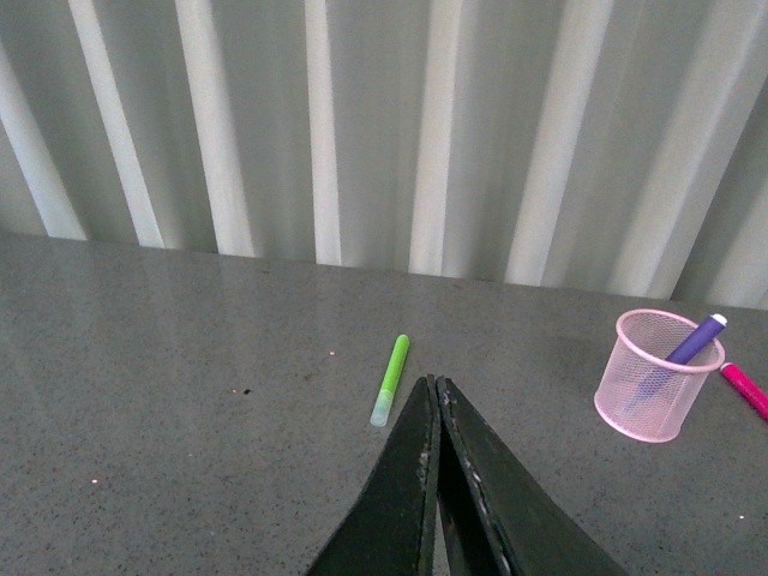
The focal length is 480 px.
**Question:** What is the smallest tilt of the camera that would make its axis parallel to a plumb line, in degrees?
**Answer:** 60°

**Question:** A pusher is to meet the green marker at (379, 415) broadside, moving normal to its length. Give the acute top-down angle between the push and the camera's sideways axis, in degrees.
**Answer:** 12°

